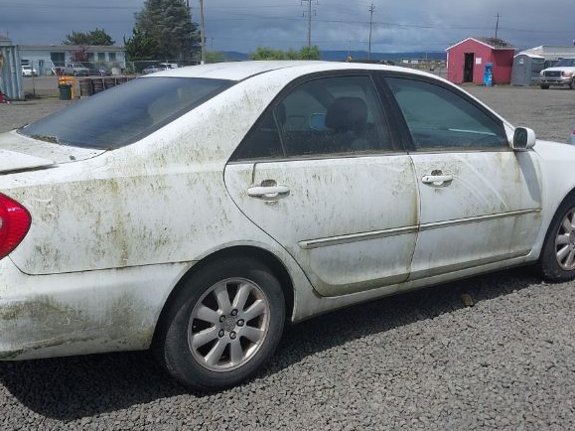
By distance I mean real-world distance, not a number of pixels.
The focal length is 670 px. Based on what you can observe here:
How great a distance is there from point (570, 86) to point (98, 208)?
4548 centimetres

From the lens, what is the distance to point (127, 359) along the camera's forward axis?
3.66 metres

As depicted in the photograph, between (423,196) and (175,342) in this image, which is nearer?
(175,342)

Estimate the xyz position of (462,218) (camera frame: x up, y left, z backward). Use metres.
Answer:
(-0.02, -1.06, -4.13)

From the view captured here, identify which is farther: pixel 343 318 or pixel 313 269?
pixel 343 318

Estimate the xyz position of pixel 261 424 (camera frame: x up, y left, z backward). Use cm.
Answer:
(-96, 12, -304)

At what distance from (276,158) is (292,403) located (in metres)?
1.21

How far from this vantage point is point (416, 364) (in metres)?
3.67

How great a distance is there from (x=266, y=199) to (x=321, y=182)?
1.17 feet

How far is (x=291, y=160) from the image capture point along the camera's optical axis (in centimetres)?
341

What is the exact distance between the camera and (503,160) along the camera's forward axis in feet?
14.5

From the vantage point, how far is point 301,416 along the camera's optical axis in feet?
10.2

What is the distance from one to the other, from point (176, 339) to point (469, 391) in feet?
4.91

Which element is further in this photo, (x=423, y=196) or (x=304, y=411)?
(x=423, y=196)

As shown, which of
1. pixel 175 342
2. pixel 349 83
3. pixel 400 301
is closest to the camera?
pixel 175 342

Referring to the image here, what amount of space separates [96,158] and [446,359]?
2.19m

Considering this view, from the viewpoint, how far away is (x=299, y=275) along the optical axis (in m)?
3.45

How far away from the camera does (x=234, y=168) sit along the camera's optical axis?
3.19 meters

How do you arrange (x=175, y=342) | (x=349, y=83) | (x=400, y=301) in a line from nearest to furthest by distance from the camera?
(x=175, y=342), (x=349, y=83), (x=400, y=301)

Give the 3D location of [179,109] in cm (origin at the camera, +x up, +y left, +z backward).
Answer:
(52, 53, -328)

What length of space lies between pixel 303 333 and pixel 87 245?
174 centimetres

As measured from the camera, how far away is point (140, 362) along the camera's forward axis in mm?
3631

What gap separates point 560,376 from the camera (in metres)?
3.58
